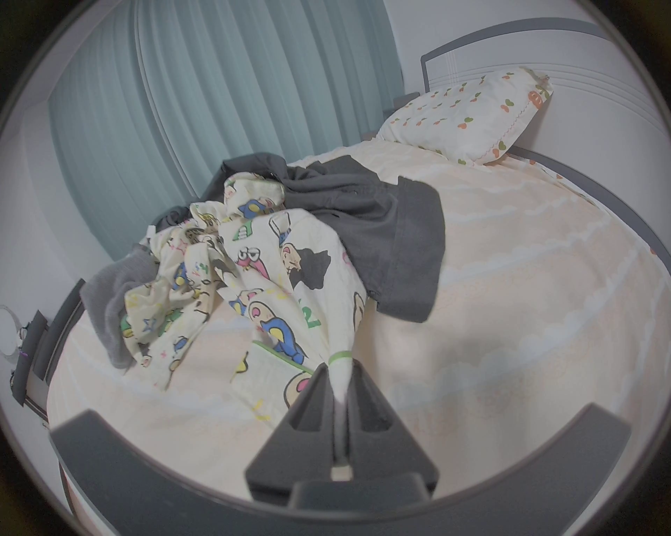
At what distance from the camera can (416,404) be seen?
0.078 meters

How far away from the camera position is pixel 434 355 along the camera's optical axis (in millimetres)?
95

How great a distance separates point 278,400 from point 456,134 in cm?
55.1

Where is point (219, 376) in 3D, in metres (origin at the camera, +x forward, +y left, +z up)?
(0.114, 0.091, -0.085)

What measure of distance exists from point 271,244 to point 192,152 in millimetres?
1477

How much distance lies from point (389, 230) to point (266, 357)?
13.0cm

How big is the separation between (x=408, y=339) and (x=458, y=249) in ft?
0.339

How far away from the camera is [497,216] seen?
0.561ft

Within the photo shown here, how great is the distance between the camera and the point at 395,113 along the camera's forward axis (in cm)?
64.6

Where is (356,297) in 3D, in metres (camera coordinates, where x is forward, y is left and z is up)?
(0.110, -0.013, -0.018)

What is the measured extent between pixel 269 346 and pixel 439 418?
11.7 centimetres

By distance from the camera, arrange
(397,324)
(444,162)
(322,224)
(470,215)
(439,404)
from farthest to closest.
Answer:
(444,162), (470,215), (322,224), (397,324), (439,404)

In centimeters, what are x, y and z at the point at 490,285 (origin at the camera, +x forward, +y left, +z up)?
(11.4, -12.2, -1.4)

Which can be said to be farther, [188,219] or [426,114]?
[426,114]

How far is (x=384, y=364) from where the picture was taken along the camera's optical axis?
99 mm

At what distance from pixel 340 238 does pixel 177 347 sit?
0.194 meters

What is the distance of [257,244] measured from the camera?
6.27 inches

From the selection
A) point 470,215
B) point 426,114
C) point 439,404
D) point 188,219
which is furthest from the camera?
point 426,114

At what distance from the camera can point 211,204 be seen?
10.33 inches

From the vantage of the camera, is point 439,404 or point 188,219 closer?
point 439,404

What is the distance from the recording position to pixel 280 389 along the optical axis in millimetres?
101

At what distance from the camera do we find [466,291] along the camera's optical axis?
0.118m

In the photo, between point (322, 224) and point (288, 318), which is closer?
point (288, 318)
